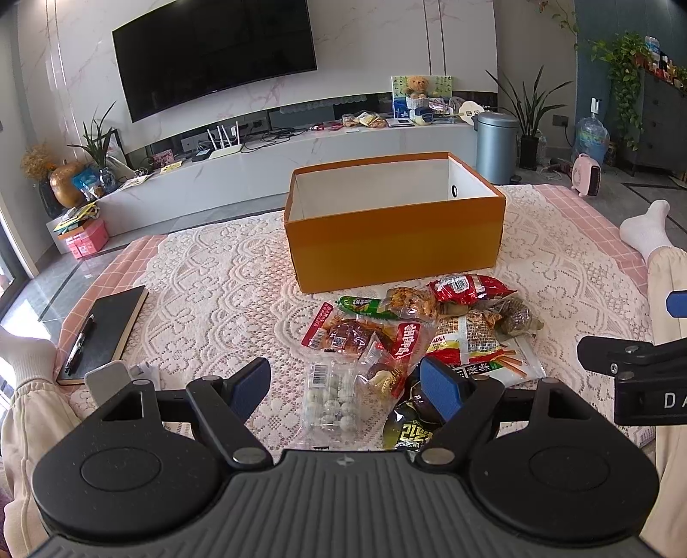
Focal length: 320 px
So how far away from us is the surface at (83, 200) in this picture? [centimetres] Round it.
160
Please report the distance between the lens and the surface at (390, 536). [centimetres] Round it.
4
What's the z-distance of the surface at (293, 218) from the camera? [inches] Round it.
18
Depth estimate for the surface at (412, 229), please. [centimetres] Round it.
39
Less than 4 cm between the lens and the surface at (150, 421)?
no
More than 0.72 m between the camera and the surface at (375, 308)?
no
